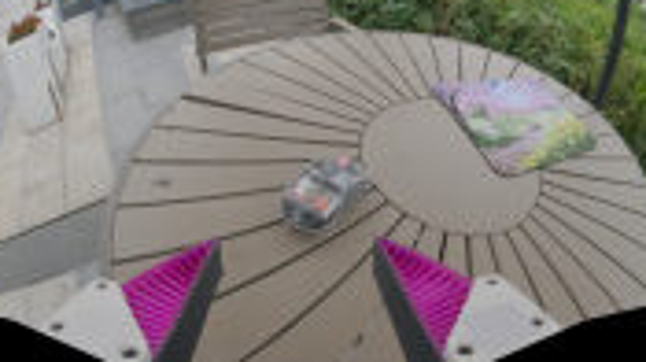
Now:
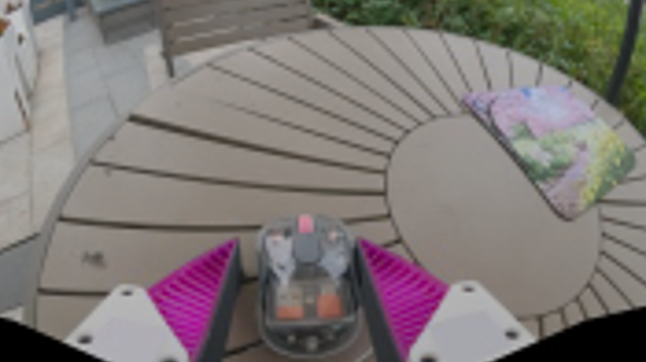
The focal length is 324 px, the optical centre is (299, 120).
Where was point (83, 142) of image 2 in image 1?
[116, 131]
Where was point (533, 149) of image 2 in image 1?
[485, 125]
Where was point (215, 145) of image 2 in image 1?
[248, 115]
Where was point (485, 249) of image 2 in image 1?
[427, 185]
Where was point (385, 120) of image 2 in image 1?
[369, 101]
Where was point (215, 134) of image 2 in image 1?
[248, 108]
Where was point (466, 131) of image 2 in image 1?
[430, 110]
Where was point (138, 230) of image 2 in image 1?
[195, 165]
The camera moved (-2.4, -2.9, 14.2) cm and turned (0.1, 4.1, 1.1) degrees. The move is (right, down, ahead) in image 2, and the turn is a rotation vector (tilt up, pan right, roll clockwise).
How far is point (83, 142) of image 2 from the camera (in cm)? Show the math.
Match in image 1: (116, 131)
Lens distortion: too large to triangulate
Estimated depth ≈ 152.5 cm
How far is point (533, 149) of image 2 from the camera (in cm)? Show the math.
Match in image 1: (485, 125)
Lens distortion: too large to triangulate
Estimated depth ≈ 29.2 cm
